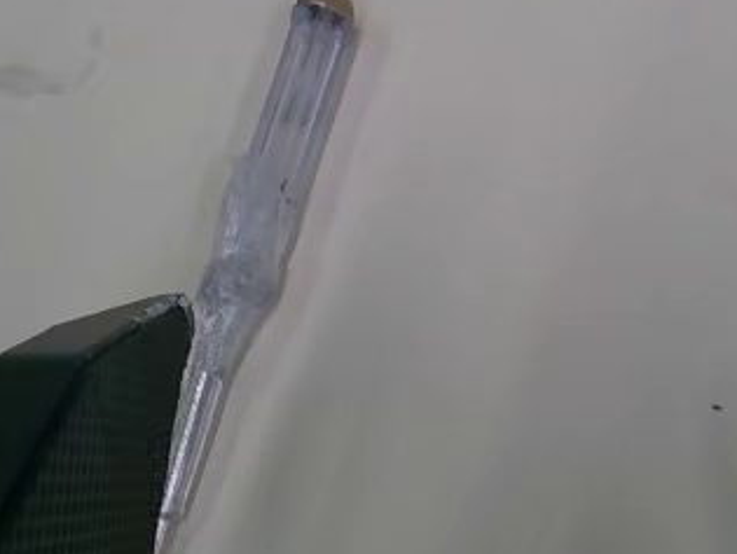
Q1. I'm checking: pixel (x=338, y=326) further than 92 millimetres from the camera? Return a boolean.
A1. true

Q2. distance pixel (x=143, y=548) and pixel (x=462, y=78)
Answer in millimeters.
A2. 120

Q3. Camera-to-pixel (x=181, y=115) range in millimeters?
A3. 190

